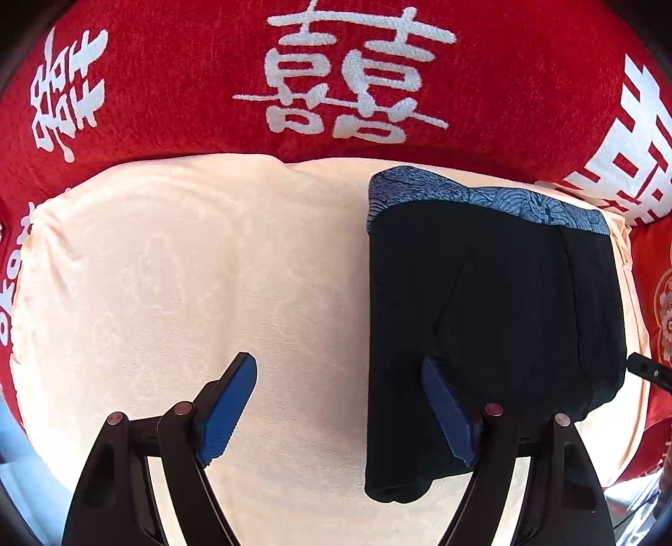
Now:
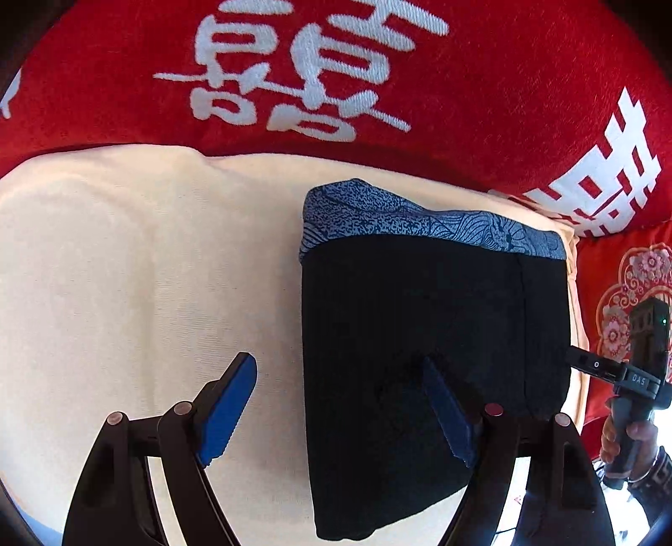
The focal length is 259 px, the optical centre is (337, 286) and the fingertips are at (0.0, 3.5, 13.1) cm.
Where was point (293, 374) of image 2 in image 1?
[361, 341]
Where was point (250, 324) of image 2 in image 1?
[324, 298]
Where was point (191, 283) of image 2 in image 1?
[270, 264]
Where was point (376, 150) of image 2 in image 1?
[426, 150]
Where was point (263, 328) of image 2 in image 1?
[336, 302]
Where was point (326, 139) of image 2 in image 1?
[382, 142]
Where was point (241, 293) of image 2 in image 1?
[315, 271]
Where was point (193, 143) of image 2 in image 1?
[273, 152]
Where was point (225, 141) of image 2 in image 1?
[300, 149]
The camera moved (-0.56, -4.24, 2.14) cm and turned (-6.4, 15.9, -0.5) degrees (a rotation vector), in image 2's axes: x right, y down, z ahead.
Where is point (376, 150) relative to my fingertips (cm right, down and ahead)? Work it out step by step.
Match in image 1: (426, 150)
Lens distortion: too large to triangulate
Estimated depth ≈ 18.5 cm
Right of the camera ≈ 3.1 cm
Down from the camera ≈ -10.9 cm
Offset = (right, down, depth) − fingertips = (3.1, -10.9, 18.5) − (0.0, 3.5, 13.1) = (3.1, -14.4, 5.4) cm
Between the fingers? no
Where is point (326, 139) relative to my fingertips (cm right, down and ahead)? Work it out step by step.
Match in image 1: (382, 142)
Lens distortion: too large to triangulate
Estimated depth ≈ 17.5 cm
Right of the camera ≈ -0.9 cm
Down from the camera ≈ -11.3 cm
Offset = (right, down, depth) − fingertips = (-0.9, -11.3, 17.5) − (0.0, 3.5, 13.1) = (-0.9, -14.8, 4.4) cm
Between the fingers? no
